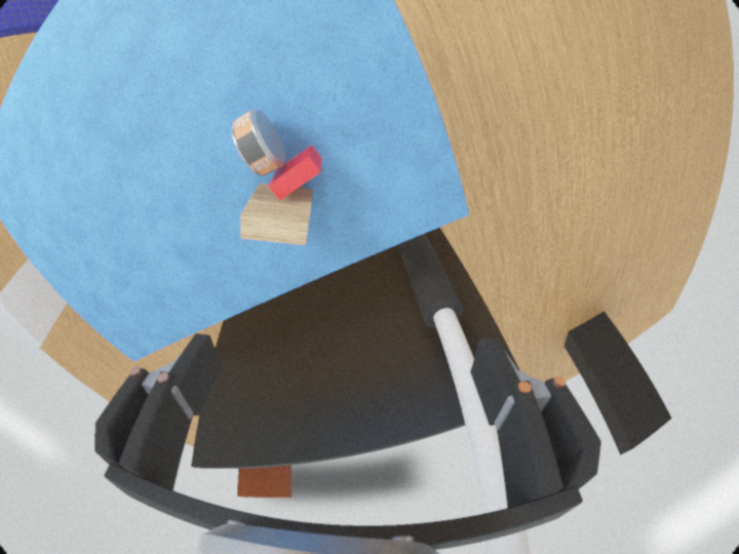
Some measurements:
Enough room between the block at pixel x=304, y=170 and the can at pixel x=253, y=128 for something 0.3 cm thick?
Yes.
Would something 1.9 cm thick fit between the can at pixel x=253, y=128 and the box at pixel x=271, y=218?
Yes.
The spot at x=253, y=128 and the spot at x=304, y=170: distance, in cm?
Roughly 8.3 cm.
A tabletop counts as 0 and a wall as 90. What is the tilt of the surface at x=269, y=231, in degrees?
Roughly 0°.
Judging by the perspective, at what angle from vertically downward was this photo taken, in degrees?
Roughly 40°.
